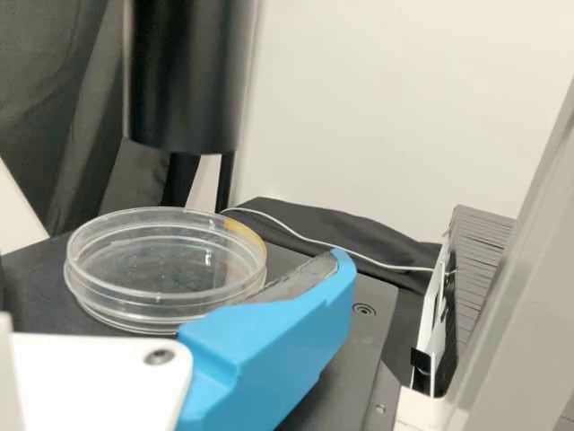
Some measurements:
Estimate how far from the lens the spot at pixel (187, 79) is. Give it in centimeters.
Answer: Approx. 13.2 cm
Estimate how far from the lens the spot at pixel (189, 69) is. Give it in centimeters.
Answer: Approx. 13.1 cm
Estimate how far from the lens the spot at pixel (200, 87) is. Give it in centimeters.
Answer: Approx. 13.4 cm
